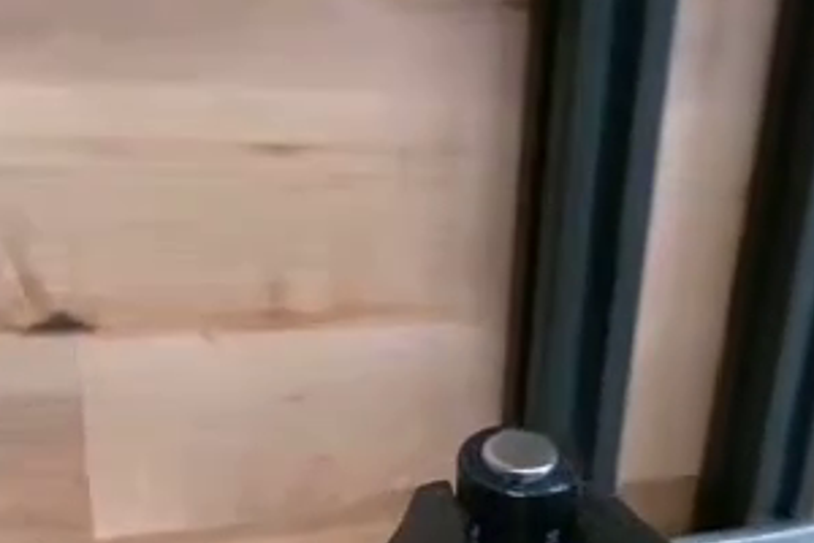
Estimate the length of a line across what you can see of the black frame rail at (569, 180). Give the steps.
Physical span ≈ 2.6 cm
Endpoints: (523, 176), (650, 187)
Apparent span = sqrt((650 - 523)^2 + (187 - 176)^2) = 127 px
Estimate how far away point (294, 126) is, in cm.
16.4
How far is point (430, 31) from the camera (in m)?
0.165
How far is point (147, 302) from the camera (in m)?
0.167
